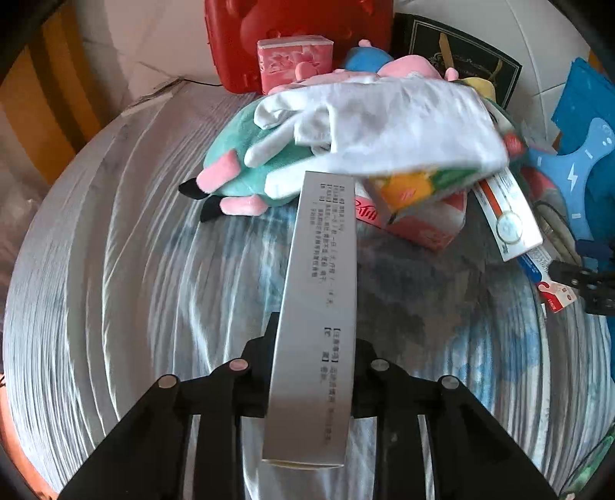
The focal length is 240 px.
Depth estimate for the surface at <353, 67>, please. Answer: 21.7 cm
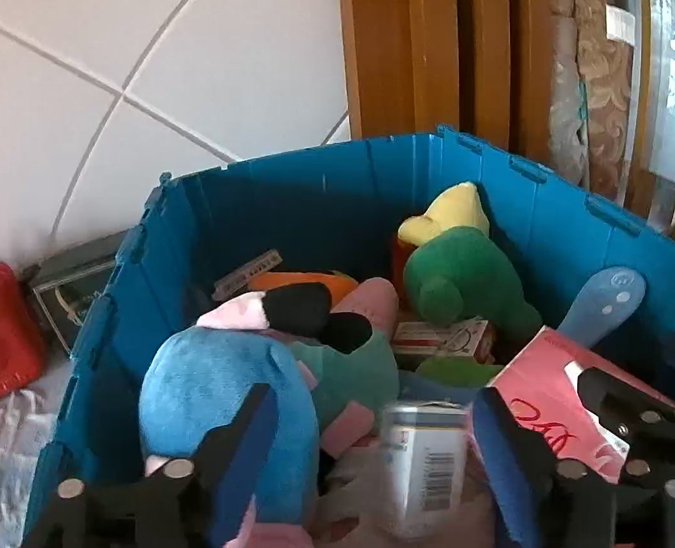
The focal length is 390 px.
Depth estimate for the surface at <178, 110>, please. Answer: 64.7 cm
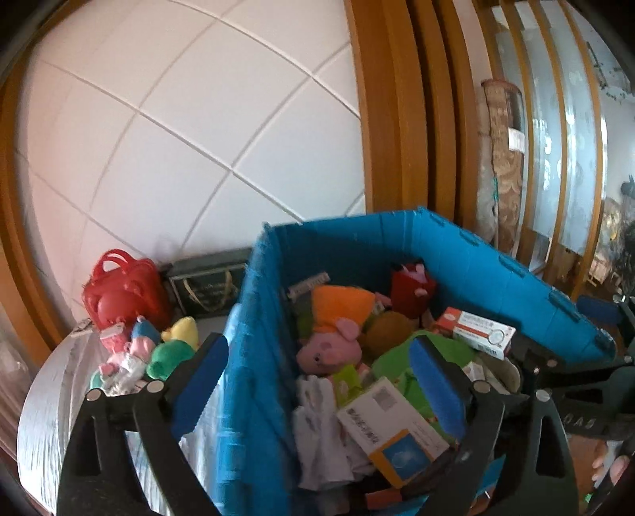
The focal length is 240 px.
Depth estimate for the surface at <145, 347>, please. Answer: 46.4 cm
